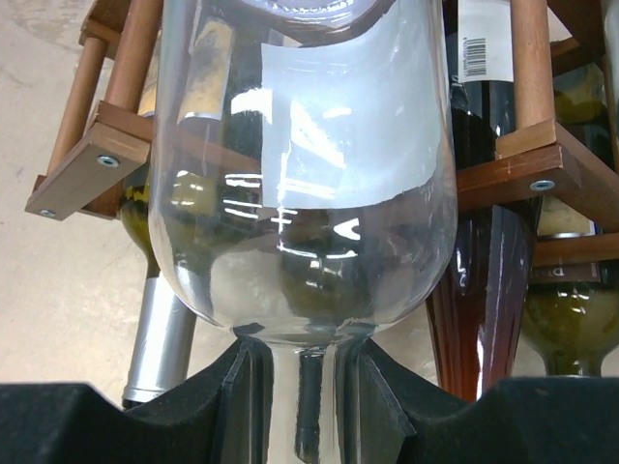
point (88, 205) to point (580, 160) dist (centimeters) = 22.7
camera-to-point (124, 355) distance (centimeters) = 35.9
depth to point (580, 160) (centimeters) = 14.0
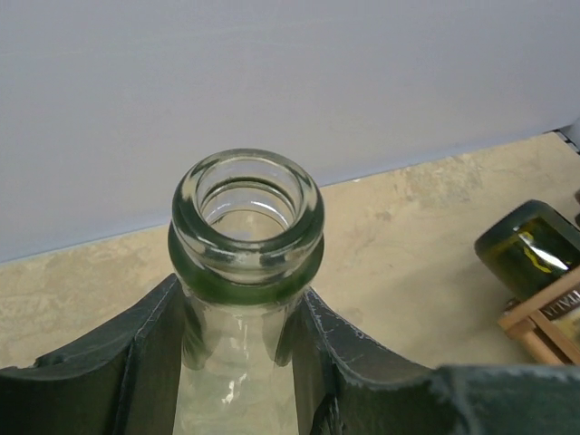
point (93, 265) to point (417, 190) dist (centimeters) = 45.5
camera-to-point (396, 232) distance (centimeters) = 54.3
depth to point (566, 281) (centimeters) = 29.8
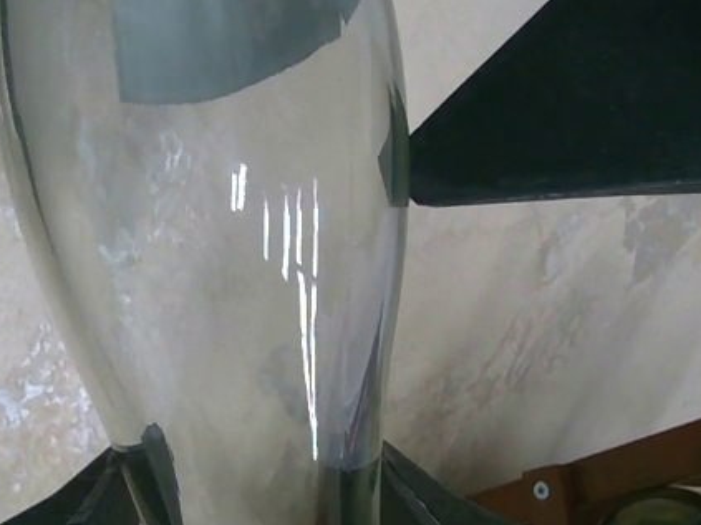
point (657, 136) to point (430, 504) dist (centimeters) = 8.9
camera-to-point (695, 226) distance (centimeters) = 47.4
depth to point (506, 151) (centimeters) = 15.3
